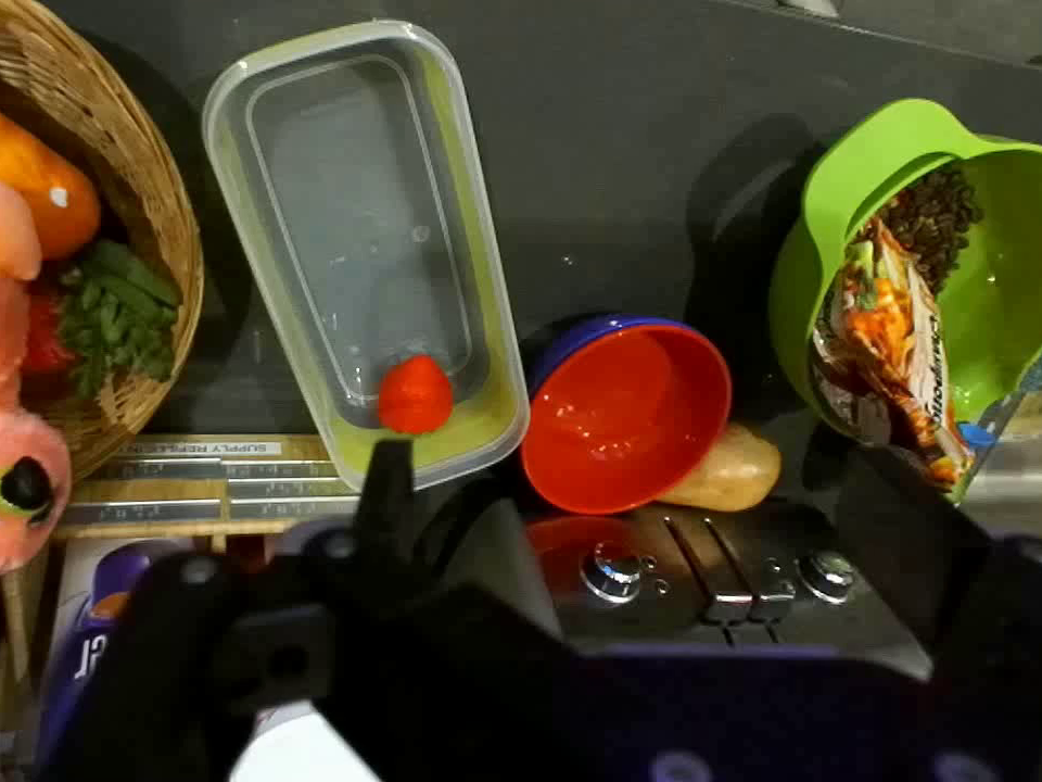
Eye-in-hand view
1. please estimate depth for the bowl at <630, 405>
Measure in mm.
It's about 540 millimetres away.
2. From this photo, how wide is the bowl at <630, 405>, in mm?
roughly 139 millimetres
